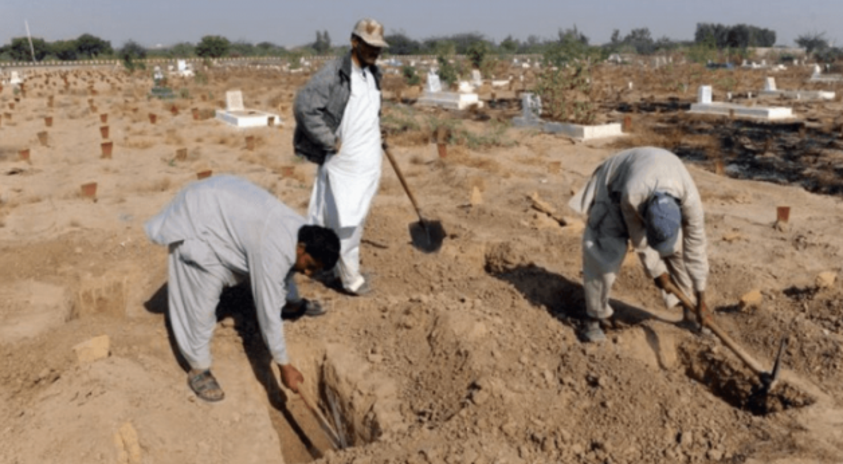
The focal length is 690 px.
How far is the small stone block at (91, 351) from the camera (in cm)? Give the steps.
Edge pixels: (74, 354), (110, 343)
Actual size: about 19.6 cm
Size in pixels = sqrt((110 - 74)^2 + (354 - 343)^2) = 38 px
Depth = focal length * actual size / size in pixels = 690 * 19.6 / 38 = 355.9 cm
